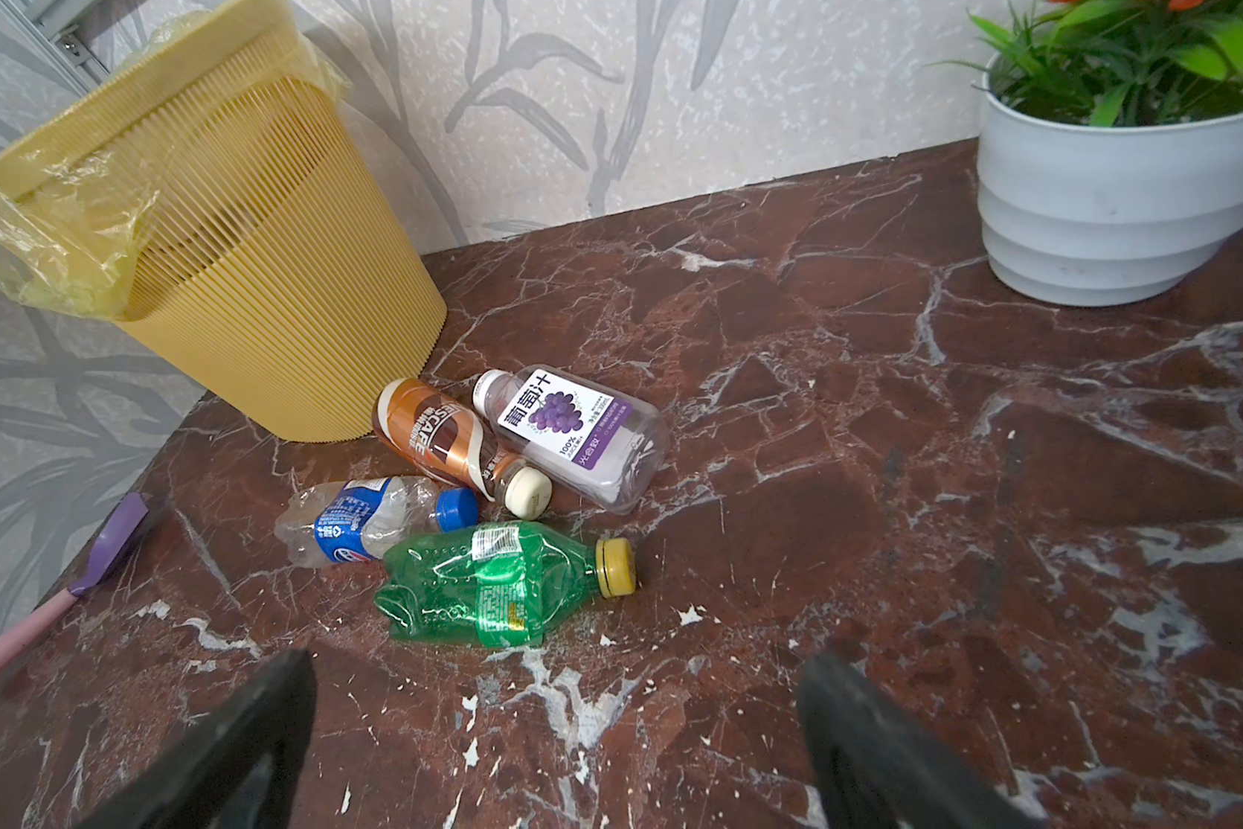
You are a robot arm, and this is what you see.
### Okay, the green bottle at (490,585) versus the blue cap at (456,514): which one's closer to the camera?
the green bottle

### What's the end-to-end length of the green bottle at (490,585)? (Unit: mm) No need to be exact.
approximately 151 millimetres

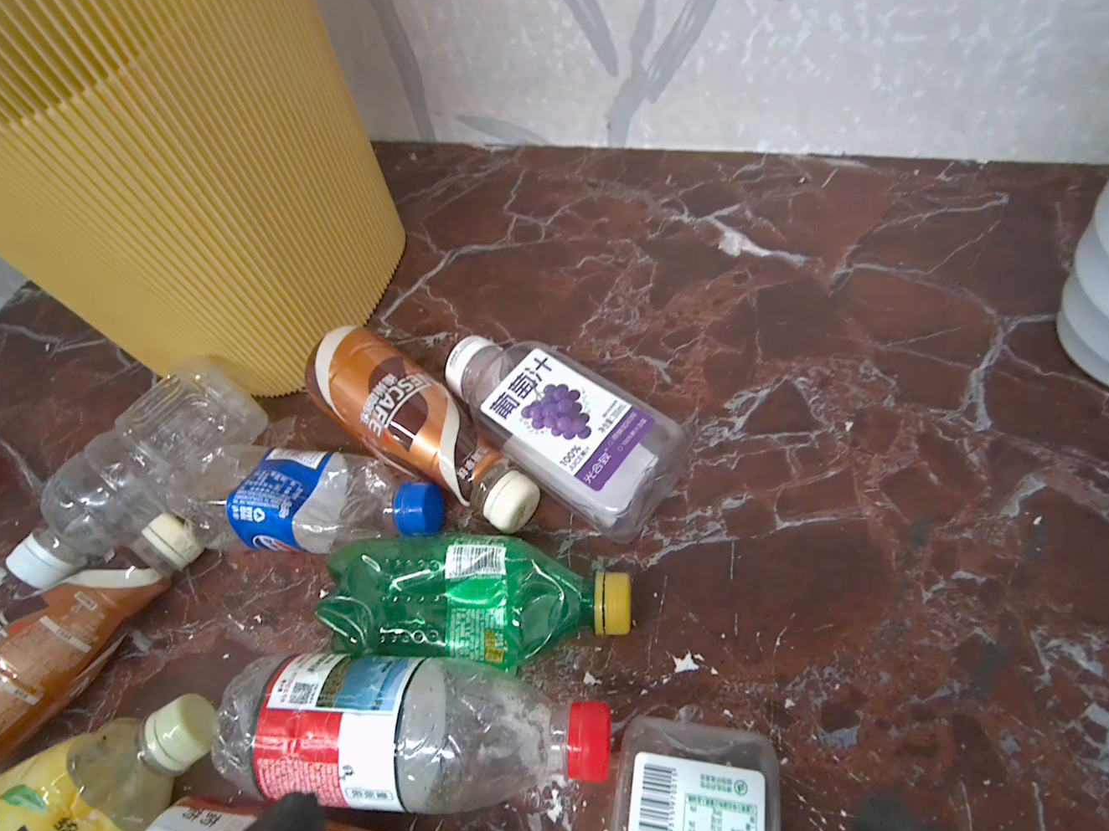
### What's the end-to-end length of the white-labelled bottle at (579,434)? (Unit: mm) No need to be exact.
approximately 161 millimetres

